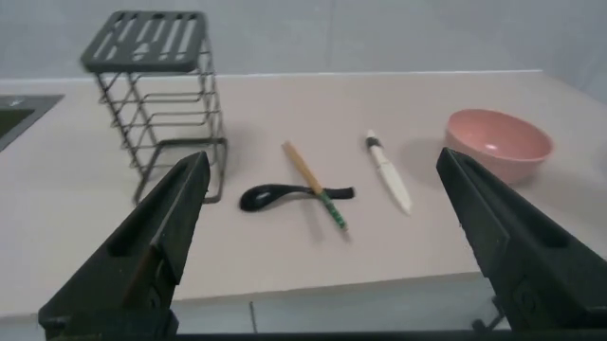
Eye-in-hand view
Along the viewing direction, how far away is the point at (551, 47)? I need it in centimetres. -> The distance from the camera to the point at (551, 47) is 83.3 cm.
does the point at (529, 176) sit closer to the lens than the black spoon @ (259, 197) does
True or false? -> False
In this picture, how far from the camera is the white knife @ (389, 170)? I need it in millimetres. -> Looking through the camera, the white knife @ (389, 170) is about 486 mm away.
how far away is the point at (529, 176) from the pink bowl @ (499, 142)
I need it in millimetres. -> Measured in 3D, the distance from the pink bowl @ (499, 142) to the point at (529, 176) is 74 mm.
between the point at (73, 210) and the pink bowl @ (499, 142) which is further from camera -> When the point at (73, 210) and the pink bowl @ (499, 142) are compared by camera distance, the farther is the pink bowl @ (499, 142).
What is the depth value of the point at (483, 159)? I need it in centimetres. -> The estimated depth of the point at (483, 159) from the camera is 43.1 cm.
